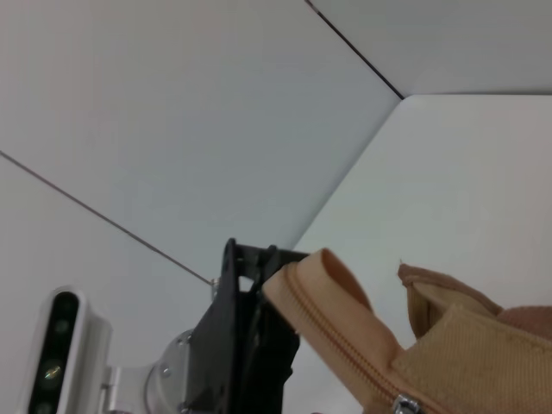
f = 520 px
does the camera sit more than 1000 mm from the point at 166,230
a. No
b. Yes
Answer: a
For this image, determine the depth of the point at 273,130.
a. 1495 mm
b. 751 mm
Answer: b
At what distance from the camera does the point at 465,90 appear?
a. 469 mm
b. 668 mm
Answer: b
